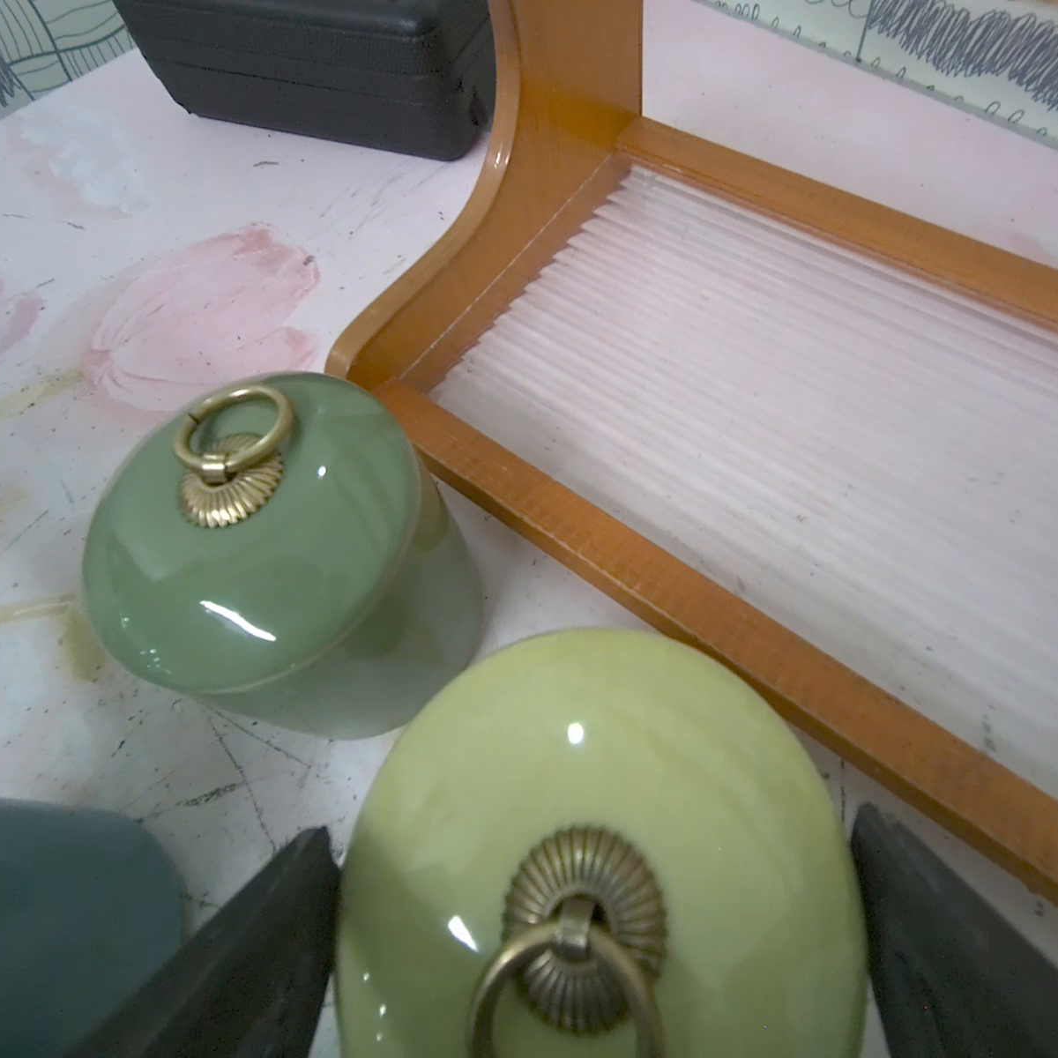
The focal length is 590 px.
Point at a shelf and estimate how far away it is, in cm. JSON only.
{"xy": [667, 586], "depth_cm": 17.4}
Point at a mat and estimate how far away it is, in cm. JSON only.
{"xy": [26, 273], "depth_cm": 29.3}
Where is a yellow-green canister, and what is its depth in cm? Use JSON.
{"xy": [604, 762], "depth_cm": 8.8}
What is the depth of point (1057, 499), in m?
0.200
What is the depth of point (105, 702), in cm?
19.6
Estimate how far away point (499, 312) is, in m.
0.254
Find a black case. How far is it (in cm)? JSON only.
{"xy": [320, 64], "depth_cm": 28.1}
